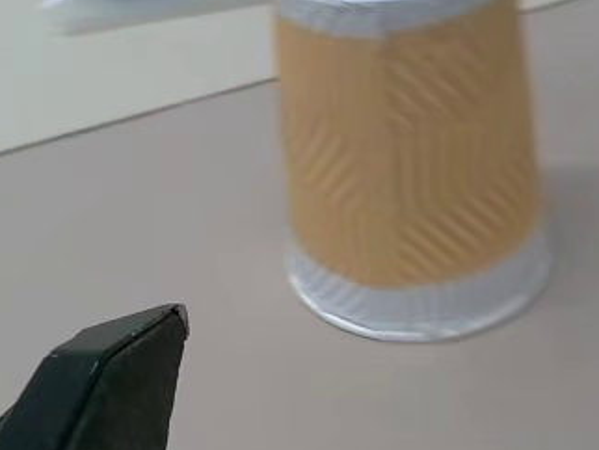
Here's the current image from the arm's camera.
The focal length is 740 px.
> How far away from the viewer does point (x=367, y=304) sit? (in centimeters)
18.7 cm
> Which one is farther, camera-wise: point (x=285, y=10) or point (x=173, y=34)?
Point (x=173, y=34)
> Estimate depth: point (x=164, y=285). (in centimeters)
21.9 cm
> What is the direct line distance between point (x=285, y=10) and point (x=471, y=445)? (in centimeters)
10.5 cm
